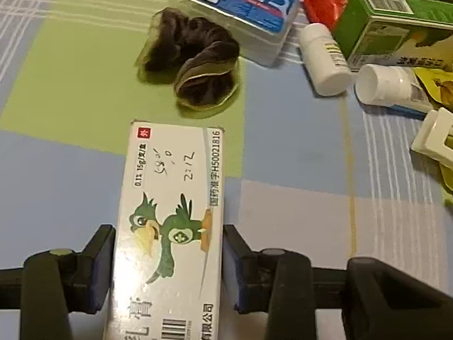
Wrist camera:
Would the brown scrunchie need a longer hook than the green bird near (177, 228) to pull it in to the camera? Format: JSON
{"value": "yes"}
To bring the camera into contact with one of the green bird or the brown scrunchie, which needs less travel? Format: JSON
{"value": "the green bird"}
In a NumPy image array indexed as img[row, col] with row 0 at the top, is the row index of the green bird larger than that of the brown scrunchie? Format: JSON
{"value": "yes"}
